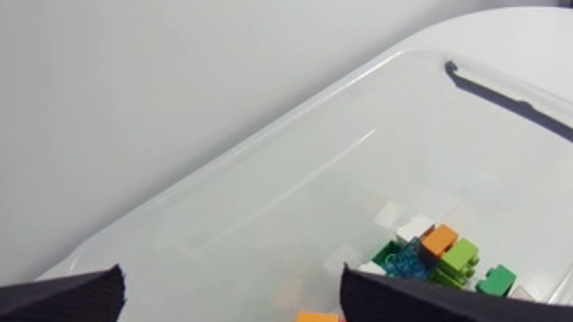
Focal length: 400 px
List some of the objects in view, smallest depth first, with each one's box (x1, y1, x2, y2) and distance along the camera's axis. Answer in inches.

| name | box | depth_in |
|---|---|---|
| green toy block | [477, 264, 515, 296] | 9.6 |
| green toy block | [436, 238, 478, 282] | 10.6 |
| orange toy block | [421, 224, 457, 257] | 11.4 |
| white toy block | [396, 215, 435, 245] | 12.2 |

